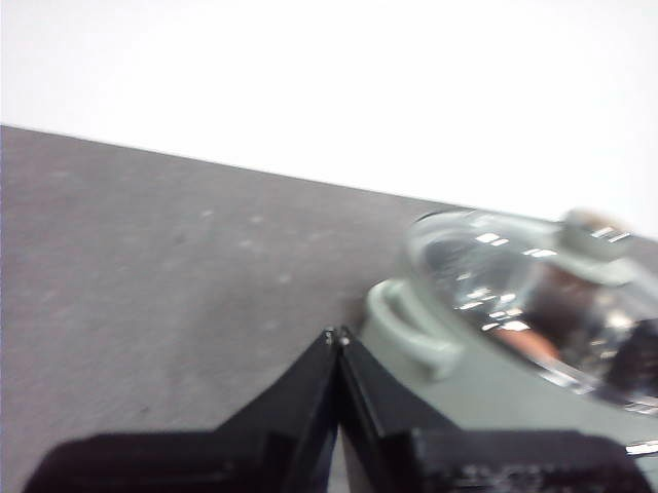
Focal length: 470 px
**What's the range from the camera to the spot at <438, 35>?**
29.5 inches

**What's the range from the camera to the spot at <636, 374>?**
14.7 inches

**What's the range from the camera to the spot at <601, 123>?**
35.5 inches

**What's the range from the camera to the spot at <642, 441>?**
9.8 inches

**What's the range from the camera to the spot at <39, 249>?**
17.6 inches

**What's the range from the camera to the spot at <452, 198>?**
36.7 inches

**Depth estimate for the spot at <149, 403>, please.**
12.9 inches

